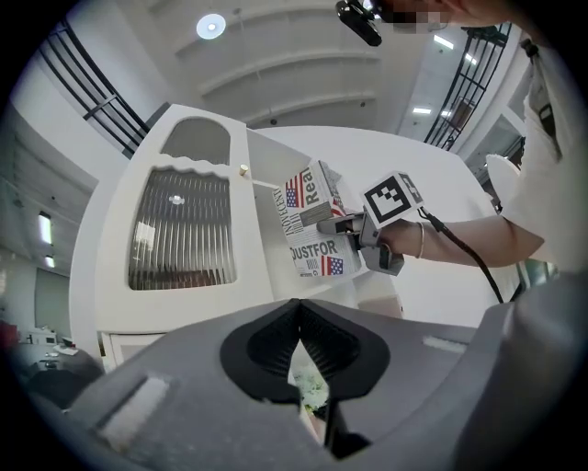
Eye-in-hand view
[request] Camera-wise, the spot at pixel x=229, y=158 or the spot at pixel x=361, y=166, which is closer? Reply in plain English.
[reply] The spot at pixel x=229, y=158 is closer.
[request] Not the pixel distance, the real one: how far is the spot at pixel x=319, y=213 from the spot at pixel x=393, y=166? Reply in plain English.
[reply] Around 1268 mm, point to point.
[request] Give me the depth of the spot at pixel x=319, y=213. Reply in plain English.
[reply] It's roughly 308 mm from the lens.
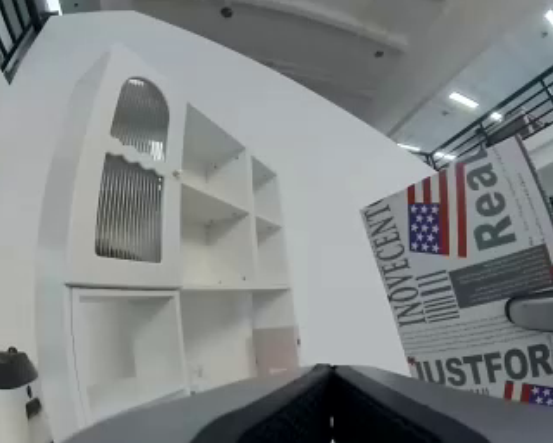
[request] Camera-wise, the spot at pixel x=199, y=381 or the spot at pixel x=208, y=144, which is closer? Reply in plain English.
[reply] The spot at pixel x=199, y=381 is closer.
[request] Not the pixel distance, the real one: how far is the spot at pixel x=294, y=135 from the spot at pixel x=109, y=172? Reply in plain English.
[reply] Around 1417 mm, point to point.
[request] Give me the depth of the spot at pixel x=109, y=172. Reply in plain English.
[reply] It's roughly 594 mm from the lens.
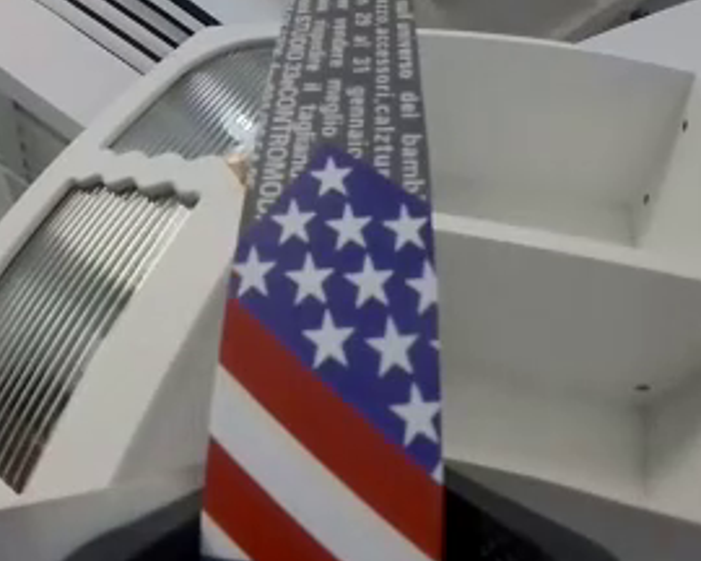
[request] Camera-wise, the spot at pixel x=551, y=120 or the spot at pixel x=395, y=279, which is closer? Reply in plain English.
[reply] The spot at pixel x=395, y=279 is closer.
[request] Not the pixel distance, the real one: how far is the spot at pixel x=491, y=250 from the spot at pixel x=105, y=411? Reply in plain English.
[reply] Around 265 mm, point to point.
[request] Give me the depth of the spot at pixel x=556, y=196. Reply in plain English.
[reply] It's roughly 551 mm from the lens.
